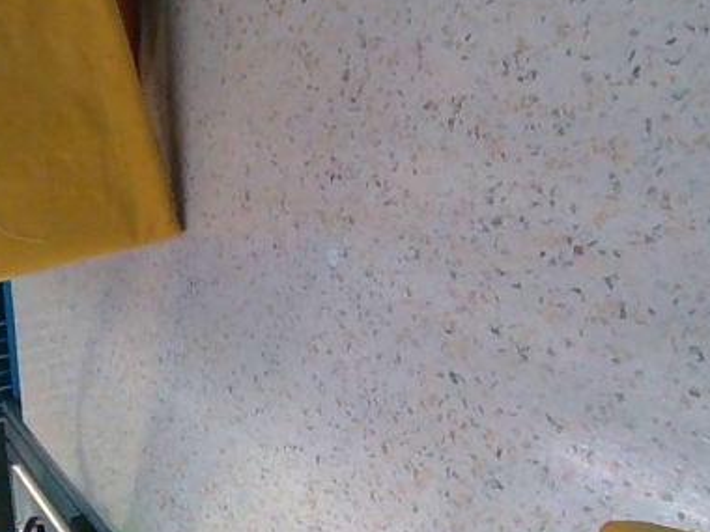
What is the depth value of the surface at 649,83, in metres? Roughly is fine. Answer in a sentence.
Looking through the camera, the surface at 649,83 is about 0.19 m away.
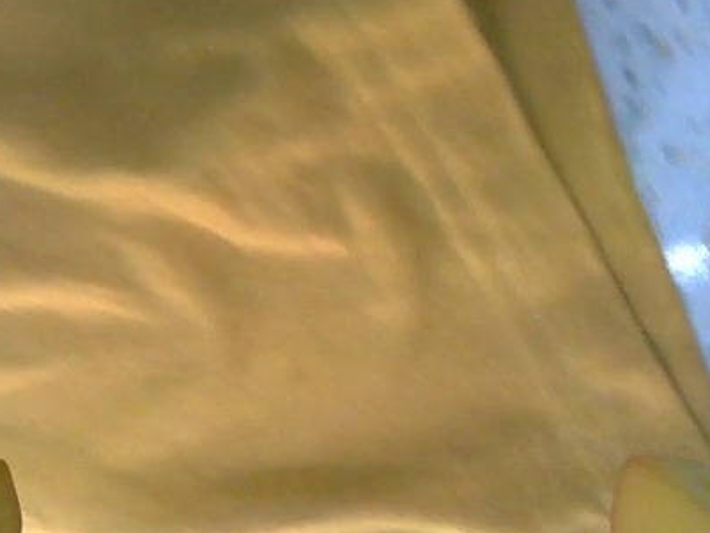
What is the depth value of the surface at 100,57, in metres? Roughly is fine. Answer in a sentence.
Looking through the camera, the surface at 100,57 is about 0.12 m away.
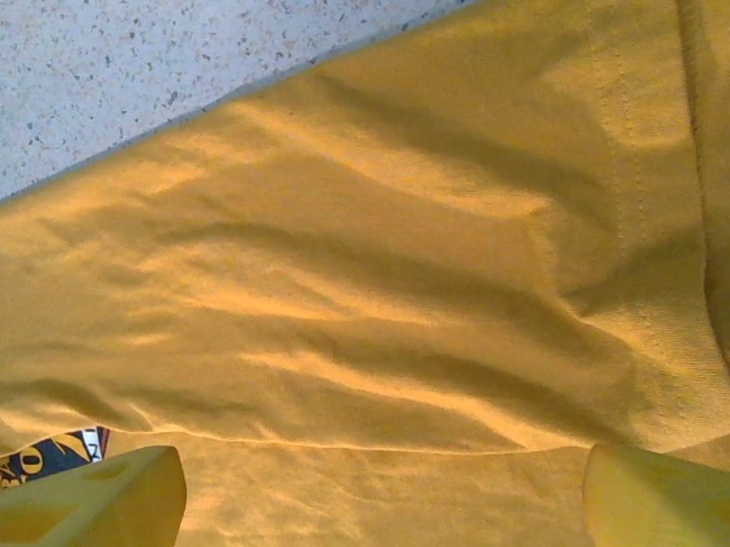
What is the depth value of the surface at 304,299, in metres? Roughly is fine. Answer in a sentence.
Looking through the camera, the surface at 304,299 is about 0.21 m away.
